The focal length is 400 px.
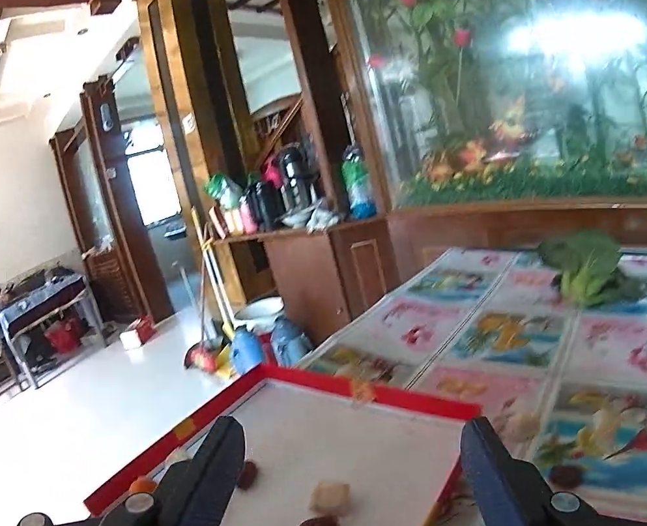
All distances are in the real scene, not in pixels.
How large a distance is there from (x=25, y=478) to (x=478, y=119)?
2.73 meters

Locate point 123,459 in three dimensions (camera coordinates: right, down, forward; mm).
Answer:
(-967, 885, 1557)

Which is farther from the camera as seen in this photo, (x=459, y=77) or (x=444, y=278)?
(x=459, y=77)

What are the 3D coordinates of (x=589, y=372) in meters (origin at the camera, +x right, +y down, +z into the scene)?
(0.264, 0.101, 0.324)

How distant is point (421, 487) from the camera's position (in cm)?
25.6

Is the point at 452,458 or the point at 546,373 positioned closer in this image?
the point at 452,458

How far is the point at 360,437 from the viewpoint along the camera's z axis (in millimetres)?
328

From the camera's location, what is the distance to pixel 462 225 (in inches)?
55.41

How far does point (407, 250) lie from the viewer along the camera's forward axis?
1598 mm

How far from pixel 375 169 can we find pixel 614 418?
1423 mm

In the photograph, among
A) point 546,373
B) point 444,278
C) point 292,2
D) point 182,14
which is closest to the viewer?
point 546,373

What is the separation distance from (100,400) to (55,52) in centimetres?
297.8

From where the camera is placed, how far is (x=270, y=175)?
2053 mm

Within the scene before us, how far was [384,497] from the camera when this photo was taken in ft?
0.84

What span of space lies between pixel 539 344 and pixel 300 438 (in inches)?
11.19

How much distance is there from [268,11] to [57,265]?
3.73m

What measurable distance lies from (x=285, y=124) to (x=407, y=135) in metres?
0.81

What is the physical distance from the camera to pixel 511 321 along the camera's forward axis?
46.9 cm

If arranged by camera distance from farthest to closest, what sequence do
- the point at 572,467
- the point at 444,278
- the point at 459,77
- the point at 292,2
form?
the point at 292,2 > the point at 459,77 > the point at 444,278 > the point at 572,467

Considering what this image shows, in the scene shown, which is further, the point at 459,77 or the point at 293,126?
the point at 293,126

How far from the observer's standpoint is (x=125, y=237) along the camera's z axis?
3356mm

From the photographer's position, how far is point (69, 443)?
1.77 meters

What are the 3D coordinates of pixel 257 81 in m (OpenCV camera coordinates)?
(-0.988, -2.665, 5.390)
